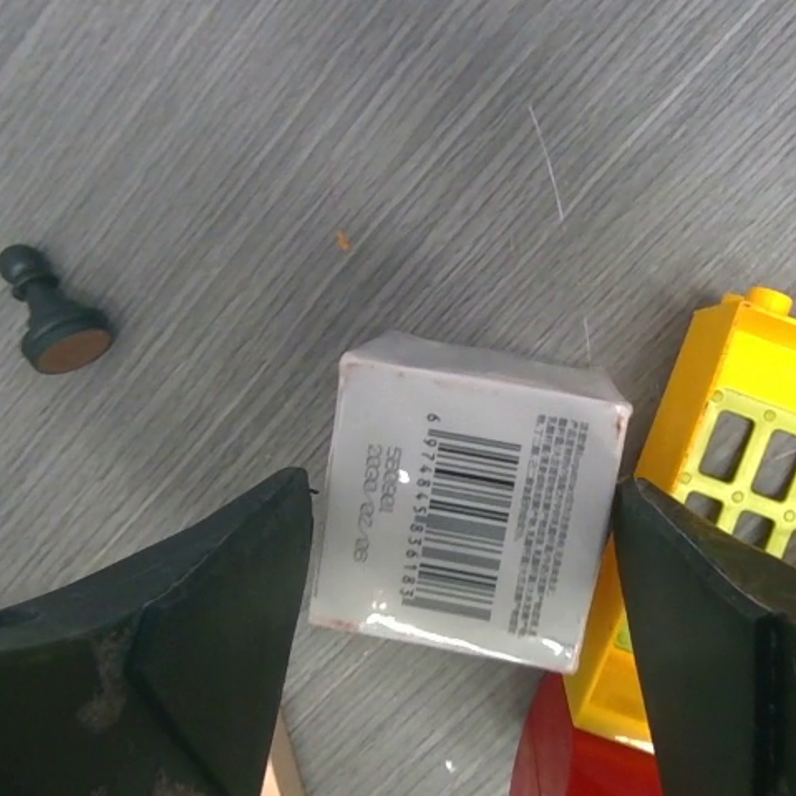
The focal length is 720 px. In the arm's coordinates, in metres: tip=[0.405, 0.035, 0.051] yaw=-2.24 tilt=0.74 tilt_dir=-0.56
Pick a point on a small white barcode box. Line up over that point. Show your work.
Small white barcode box: pixel (480, 431)
Going straight down, the gripper lands at: (459, 493)
Offset right in the picture ≈ 0.005 m
Offset up in the picture ≈ 0.015 m
Picture right, in the arm's axes = (cos(yaw), sin(yaw)) = (cos(-2.24), sin(-2.24)) = (-0.620, -0.784)
Picture up, in the arm's axes = (-sin(yaw), cos(yaw)) = (0.784, -0.620)
Move = offset right · picture right + offset up · picture up = 0.005 · (-0.620, -0.784) + 0.015 · (0.784, -0.620) = (0.009, -0.013) m
Goal = tip + move = (0.405, 0.035) + (0.009, -0.013) = (0.414, 0.022) m
Distance to move = √(0.009² + (-0.013)²) = 0.016 m
Lined up already (within 0.02 m)? 0.016 < 0.02, so yes
